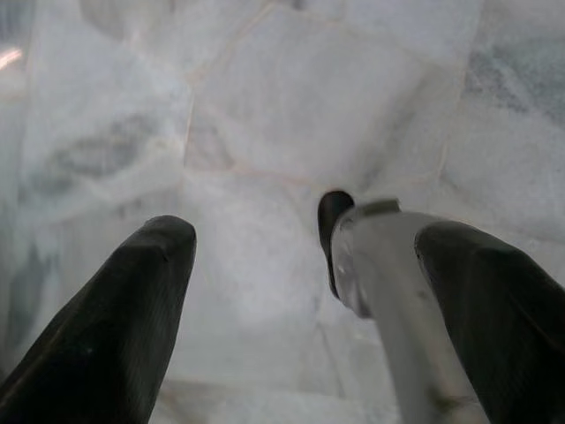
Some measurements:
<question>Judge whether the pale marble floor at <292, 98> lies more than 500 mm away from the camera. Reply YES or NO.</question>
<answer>YES</answer>
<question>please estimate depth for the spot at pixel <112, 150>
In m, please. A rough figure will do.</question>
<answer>0.66 m</answer>
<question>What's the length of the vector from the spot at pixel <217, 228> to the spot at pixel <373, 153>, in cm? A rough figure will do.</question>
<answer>31 cm</answer>
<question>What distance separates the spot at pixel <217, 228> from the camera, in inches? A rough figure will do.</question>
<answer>26 in</answer>
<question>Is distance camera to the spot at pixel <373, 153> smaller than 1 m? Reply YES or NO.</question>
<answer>YES</answer>
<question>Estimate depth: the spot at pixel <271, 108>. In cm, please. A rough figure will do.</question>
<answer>64 cm</answer>
